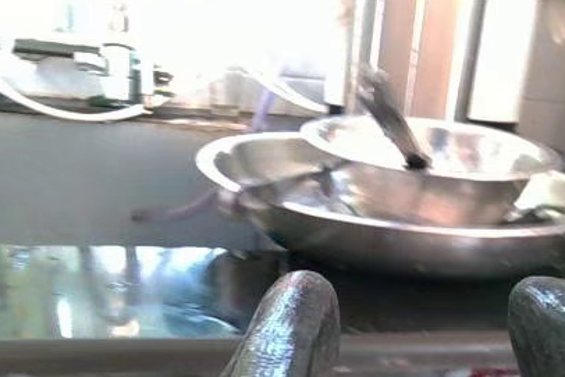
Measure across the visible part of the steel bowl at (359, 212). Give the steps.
Real span ≈ 15.6 cm
Edge pixels: (196, 163), (542, 268)
Span in pixels = √((542 - 196)² + (268 - 163)²) = 362 px
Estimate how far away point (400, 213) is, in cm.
25.1
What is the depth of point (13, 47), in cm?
55.0
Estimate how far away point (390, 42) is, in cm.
44.2
